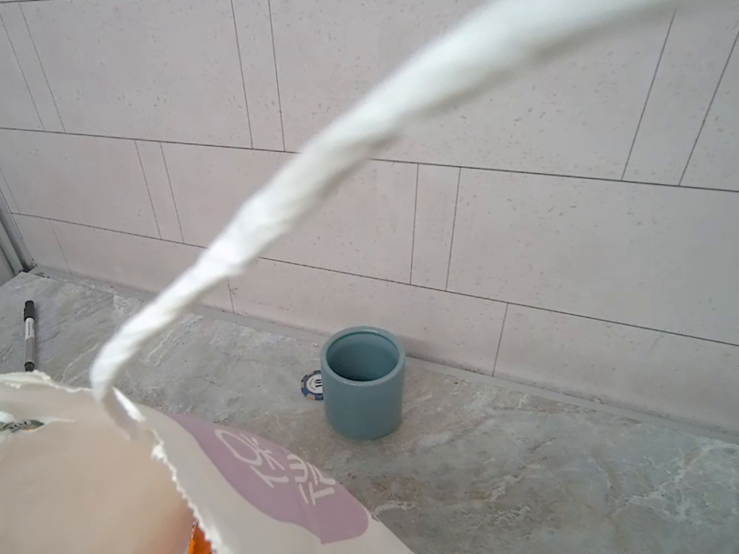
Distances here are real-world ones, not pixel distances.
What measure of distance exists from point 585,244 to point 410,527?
272 millimetres

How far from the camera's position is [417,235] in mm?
516

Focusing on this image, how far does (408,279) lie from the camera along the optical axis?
1.785ft

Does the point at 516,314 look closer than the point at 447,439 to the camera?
No

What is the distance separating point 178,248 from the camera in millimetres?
631

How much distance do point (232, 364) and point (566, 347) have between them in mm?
350

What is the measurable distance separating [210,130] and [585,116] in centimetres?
35.1

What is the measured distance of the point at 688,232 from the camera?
43.9cm

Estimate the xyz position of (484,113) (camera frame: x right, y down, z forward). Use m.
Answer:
(0.089, -0.120, 0.443)

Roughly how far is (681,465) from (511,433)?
0.13m

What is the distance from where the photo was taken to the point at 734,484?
440 millimetres

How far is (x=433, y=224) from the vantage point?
1.654 feet

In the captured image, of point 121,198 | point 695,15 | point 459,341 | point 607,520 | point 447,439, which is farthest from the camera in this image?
point 121,198

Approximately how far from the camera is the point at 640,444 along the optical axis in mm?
468

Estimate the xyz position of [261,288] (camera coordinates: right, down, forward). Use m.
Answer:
(-0.140, 0.016, 0.619)

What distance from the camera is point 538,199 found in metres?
0.46

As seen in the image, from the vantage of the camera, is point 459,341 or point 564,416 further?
point 459,341

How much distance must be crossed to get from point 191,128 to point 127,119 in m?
0.09

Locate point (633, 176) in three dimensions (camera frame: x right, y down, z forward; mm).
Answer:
(198, -68, 432)

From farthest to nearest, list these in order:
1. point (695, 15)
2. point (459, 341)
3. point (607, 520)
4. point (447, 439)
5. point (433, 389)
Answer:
point (459, 341)
point (433, 389)
point (447, 439)
point (607, 520)
point (695, 15)

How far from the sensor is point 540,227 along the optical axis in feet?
1.55

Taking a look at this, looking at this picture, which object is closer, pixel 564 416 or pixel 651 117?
pixel 651 117

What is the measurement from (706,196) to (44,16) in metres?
0.64
